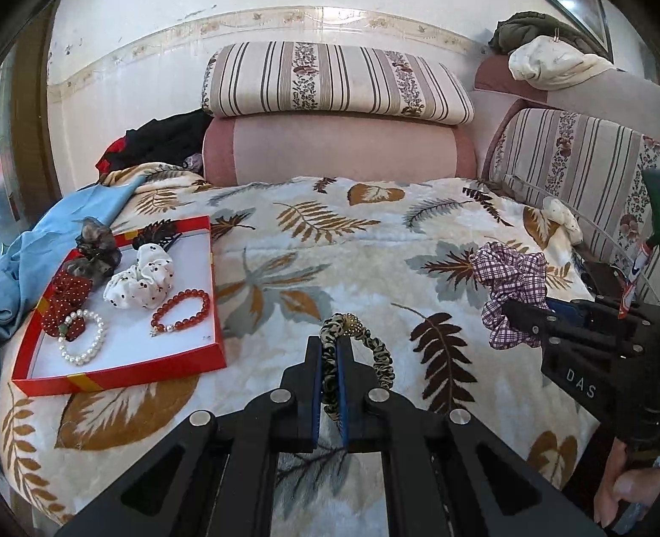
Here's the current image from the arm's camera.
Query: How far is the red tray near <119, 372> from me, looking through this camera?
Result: about 0.143 meters
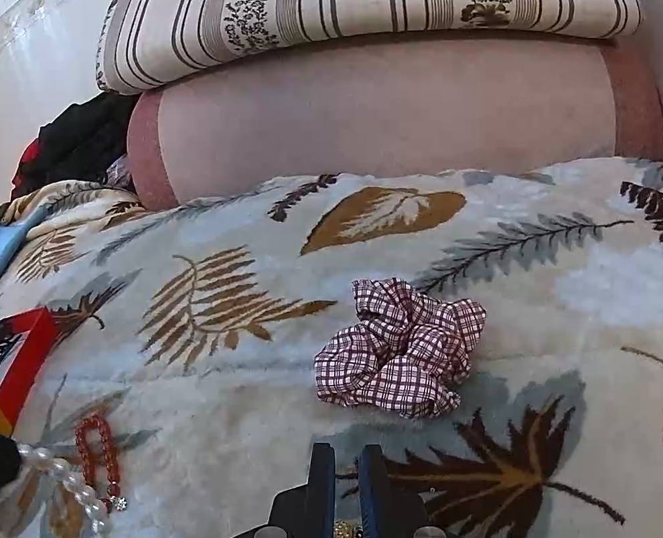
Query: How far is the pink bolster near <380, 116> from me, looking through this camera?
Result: about 0.492 meters
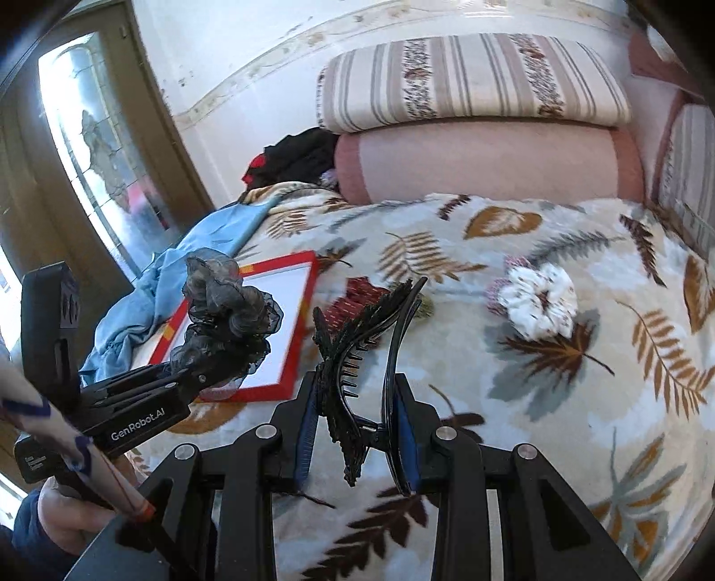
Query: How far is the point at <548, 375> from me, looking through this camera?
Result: about 0.208 meters
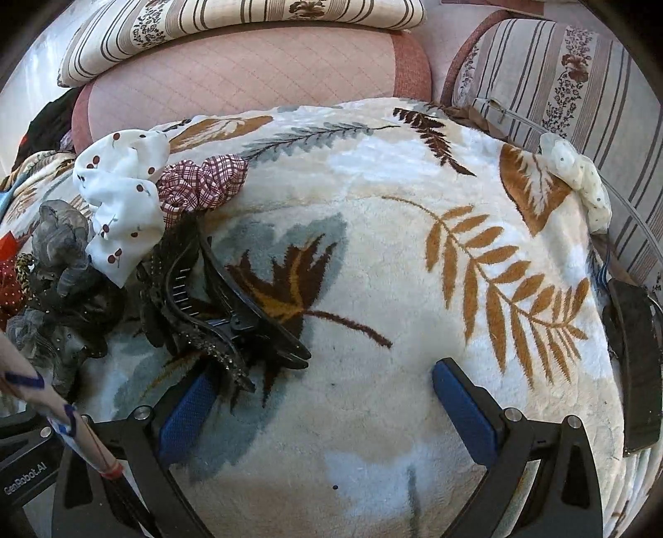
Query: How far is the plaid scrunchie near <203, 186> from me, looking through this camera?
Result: about 0.134 meters
